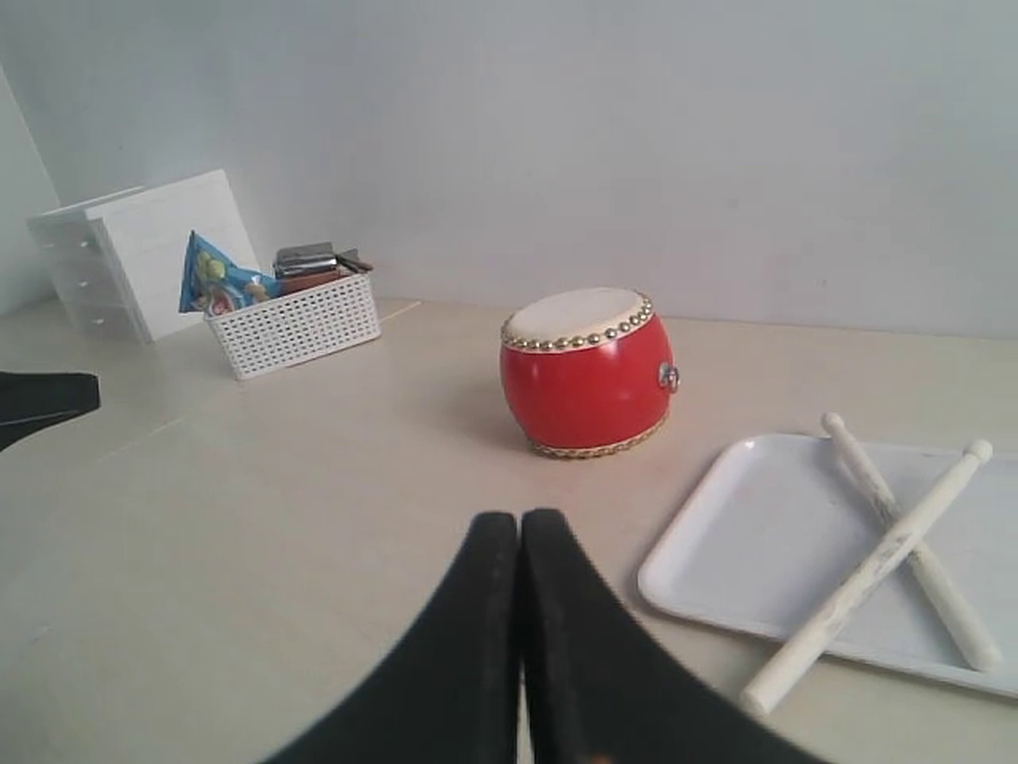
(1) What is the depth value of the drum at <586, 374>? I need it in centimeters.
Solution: 57.6 centimeters
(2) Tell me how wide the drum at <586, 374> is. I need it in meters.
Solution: 0.135 meters
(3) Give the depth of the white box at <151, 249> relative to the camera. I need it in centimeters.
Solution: 132.1 centimeters
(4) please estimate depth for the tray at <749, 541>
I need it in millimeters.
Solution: 475 millimeters
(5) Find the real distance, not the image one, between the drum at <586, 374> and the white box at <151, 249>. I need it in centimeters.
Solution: 100.7 centimeters
